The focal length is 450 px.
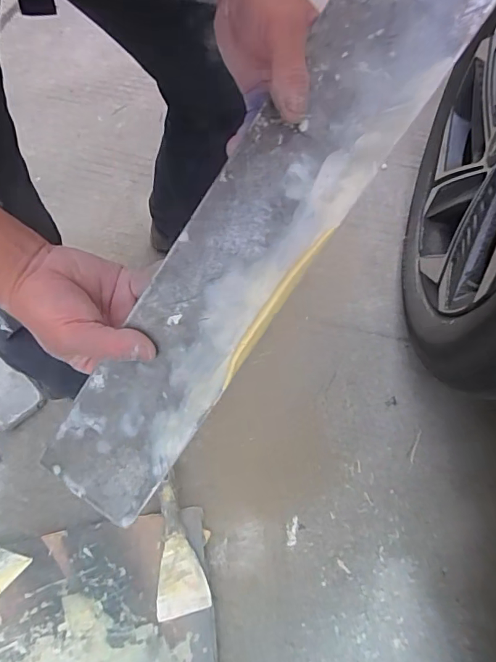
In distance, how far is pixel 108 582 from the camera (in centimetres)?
67.1

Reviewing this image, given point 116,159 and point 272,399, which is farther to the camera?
point 116,159

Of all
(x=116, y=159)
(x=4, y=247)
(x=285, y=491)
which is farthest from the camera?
(x=116, y=159)

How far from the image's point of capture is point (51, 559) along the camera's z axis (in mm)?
680

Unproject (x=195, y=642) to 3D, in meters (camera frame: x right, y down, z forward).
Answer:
(-0.070, 0.414, 0.648)

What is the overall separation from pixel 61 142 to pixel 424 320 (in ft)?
2.952

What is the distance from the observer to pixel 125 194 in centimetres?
101.7

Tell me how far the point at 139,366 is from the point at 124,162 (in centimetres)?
85.9

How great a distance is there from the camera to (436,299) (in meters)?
0.705

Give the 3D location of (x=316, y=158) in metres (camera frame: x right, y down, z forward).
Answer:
(0.046, -0.115, 0.289)

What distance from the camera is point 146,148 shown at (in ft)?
3.536

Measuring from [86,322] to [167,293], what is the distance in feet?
0.192

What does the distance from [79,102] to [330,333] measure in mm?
875

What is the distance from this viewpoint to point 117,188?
1021 mm

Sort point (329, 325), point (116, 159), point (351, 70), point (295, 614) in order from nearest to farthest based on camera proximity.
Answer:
1. point (351, 70)
2. point (295, 614)
3. point (329, 325)
4. point (116, 159)

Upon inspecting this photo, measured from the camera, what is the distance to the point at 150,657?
63.7 cm

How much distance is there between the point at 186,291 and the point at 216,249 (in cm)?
3.7

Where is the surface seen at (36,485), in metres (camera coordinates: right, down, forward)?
(-0.330, 0.239, 0.740)

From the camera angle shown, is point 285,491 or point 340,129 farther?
point 285,491

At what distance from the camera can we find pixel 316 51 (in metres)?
0.279

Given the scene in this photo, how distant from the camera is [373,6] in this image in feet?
0.876

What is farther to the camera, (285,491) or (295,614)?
(285,491)

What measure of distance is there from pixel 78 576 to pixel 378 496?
0.460 meters
